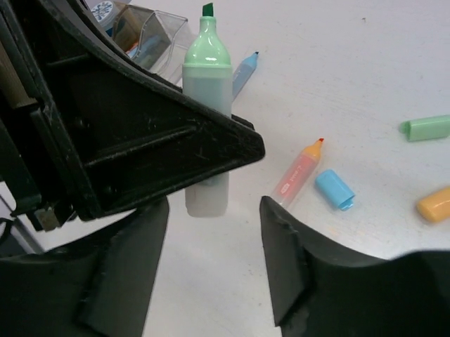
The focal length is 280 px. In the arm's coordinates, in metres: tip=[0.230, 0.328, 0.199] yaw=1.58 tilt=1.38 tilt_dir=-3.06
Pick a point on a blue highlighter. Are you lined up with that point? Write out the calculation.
Blue highlighter: pixel (242, 71)
Where the gripper would land if it went straight down: (213, 203)
Offset right in the image ≈ -0.025 m, ignoring height (the point only appears right of the landing spot because of the viewpoint)
Offset up in the image ≈ 0.266 m
Image right, in the arm's axes = (cos(yaw), sin(yaw)) = (cos(1.58), sin(1.58)) = (-0.009, 1.000)
Image up, in the arm's axes = (-sin(yaw), cos(yaw)) = (-1.000, -0.009)
Move = offset right × image right + offset up × image up = -0.025 × (-0.009, 1.000) + 0.266 × (-1.000, -0.009) = (-0.266, -0.027) m
Goal = tip + move = (0.230, 0.328) + (-0.266, -0.027) = (-0.036, 0.301) m
Distance to move = √((-0.266)² + (-0.027)²) = 0.267 m
Lined up (within 0.02 m)? 0.267 ≥ 0.02, so no
